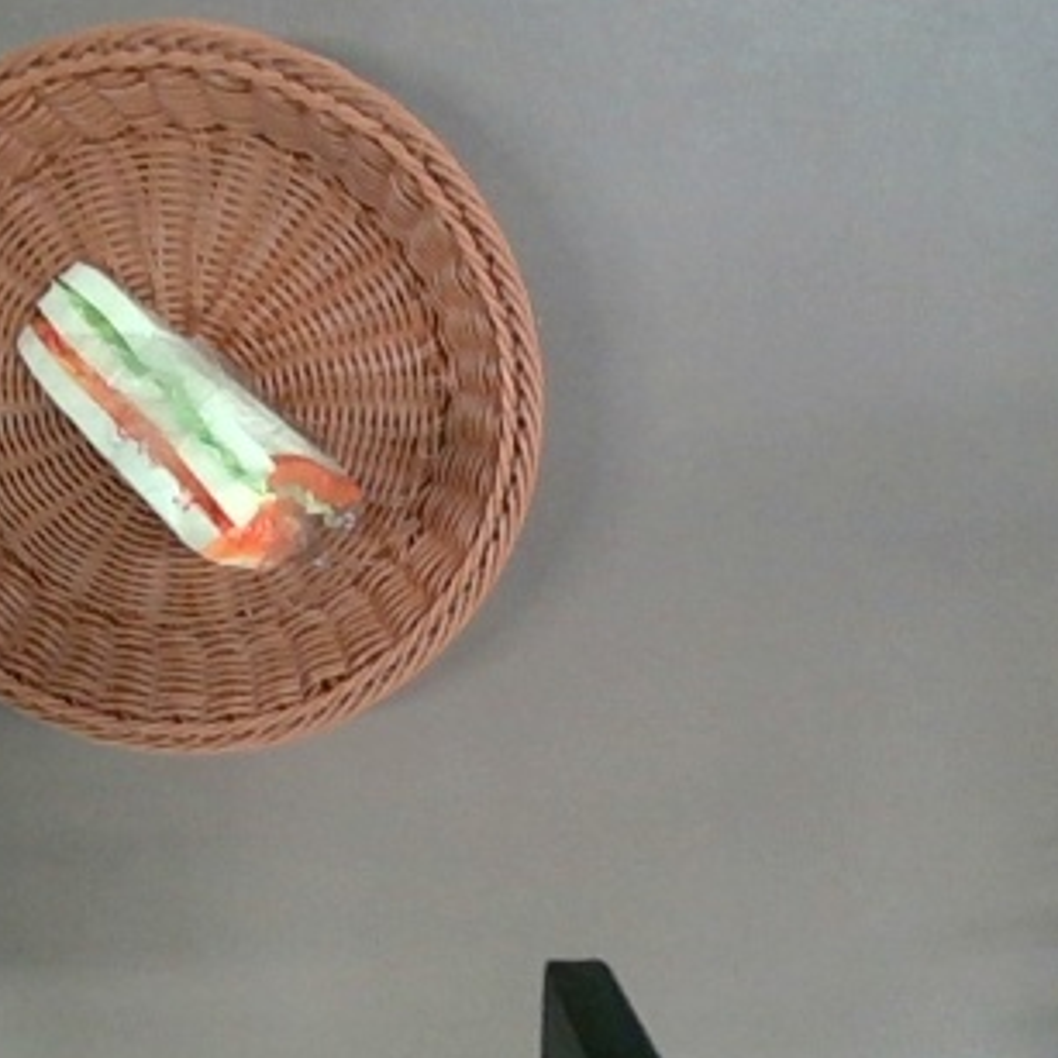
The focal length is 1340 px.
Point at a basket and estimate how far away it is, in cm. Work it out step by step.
Pixel: (246, 184)
Endpoints: (56, 723), (297, 48)
Size in pixels = √((297 - 56)² + (723 - 48)²) = 717 px
True size ≈ 29.1 cm
Distance from the camera = focal length · true size / size in pixels = 1340 · 29.1 / 717 = 54.4 cm
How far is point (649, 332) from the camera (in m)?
0.57
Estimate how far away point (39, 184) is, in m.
0.55
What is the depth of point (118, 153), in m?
0.54
